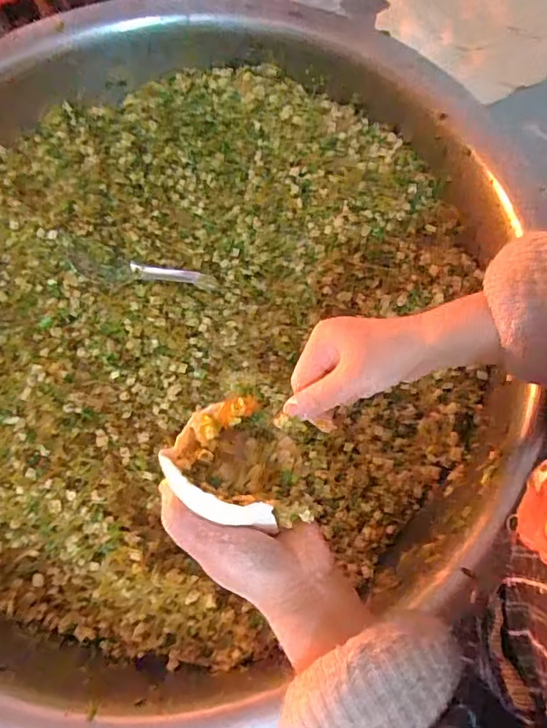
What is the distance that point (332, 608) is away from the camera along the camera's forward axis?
30.0 cm

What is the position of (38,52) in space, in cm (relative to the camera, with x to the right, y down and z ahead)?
(-27.8, -36.9, 60.2)

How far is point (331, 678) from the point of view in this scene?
263mm

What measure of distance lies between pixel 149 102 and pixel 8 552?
0.54 meters

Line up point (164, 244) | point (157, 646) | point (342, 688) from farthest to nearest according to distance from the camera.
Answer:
point (164, 244) → point (157, 646) → point (342, 688)

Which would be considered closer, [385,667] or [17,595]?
[385,667]

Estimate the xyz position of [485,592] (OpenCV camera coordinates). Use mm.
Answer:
(154, 165, 368)

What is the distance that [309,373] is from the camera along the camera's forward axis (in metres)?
0.39

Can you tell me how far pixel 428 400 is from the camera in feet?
1.74

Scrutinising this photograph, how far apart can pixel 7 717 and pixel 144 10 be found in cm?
70.7

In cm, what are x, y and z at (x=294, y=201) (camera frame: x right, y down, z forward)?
(2.4, -18.9, 59.2)

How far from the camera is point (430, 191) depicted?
0.58 meters

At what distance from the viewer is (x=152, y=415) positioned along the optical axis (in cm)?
55.3

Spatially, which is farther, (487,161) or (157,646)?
(487,161)

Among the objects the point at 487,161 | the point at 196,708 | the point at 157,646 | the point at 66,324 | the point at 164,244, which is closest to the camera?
the point at 196,708

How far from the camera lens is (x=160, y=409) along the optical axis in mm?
552

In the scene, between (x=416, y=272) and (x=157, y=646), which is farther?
(x=416, y=272)

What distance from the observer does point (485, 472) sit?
42.1 centimetres

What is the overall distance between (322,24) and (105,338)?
0.43 metres

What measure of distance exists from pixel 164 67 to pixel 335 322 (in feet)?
1.51

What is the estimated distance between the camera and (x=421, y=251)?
1.813 ft

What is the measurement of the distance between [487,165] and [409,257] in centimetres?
11.3

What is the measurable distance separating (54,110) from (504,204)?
21.55 inches
